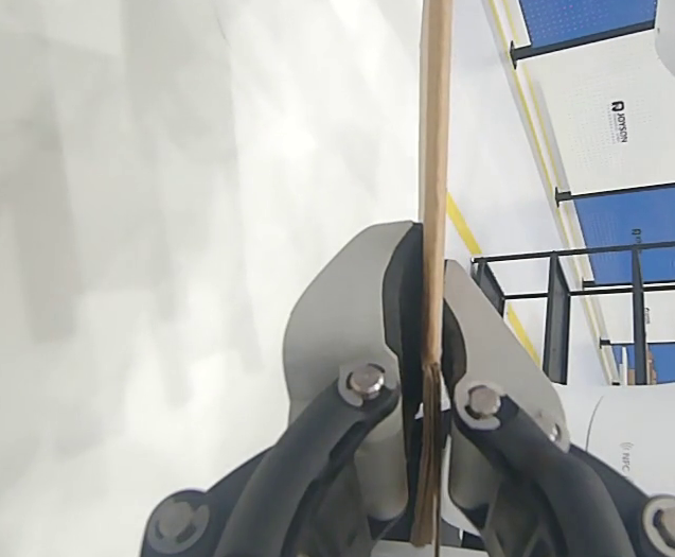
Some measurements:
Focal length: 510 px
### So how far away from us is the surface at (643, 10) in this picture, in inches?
It's roughly 104.7 inches from the lens.

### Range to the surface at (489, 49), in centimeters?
Roughly 285.6 centimeters.

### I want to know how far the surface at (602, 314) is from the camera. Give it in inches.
That's 169.6 inches.

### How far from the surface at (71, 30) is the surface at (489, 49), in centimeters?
Around 306.4 centimeters, point to point.

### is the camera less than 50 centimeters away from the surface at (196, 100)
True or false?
true

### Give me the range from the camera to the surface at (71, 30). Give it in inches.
Maybe 9.5 inches.

